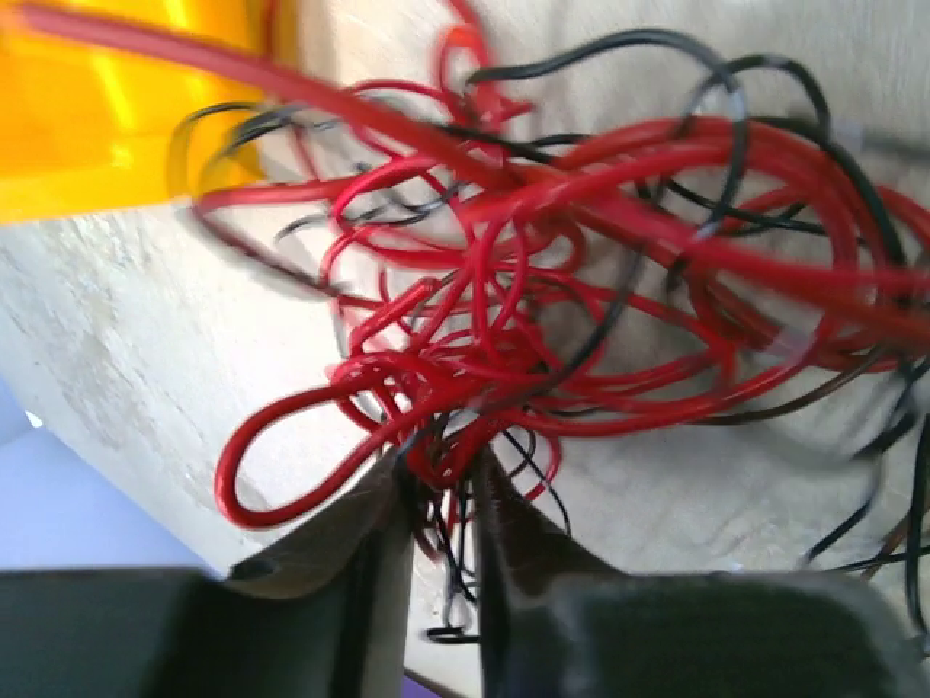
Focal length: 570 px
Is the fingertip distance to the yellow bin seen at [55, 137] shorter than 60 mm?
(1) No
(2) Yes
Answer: (1) No
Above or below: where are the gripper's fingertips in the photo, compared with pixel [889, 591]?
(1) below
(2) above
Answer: (2) above
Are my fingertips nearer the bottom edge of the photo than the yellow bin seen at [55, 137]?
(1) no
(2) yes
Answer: (2) yes
